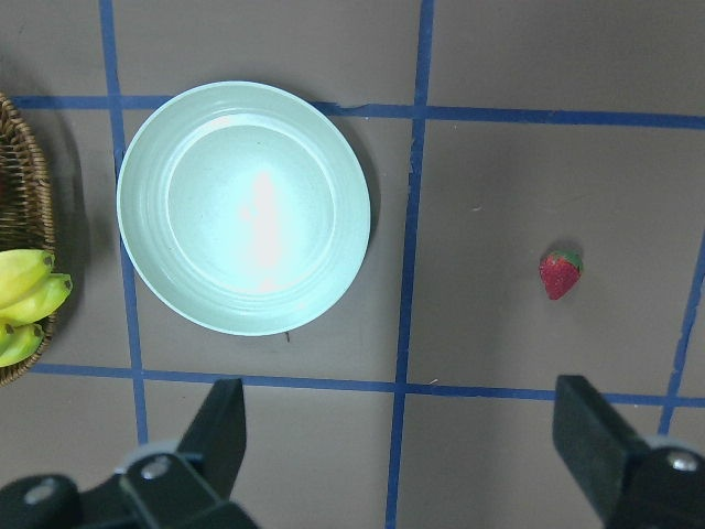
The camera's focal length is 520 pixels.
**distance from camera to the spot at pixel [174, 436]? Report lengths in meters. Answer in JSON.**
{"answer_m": 0.486}

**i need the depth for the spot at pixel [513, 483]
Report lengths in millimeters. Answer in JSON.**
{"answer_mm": 487}

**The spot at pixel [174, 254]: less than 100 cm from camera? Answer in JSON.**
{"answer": true}

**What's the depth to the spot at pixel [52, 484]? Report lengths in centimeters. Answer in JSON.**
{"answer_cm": 9.4}

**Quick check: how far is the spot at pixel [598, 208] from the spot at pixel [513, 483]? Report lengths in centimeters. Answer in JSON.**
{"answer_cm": 26.6}

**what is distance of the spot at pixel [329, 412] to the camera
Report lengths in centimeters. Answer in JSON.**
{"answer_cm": 47.3}

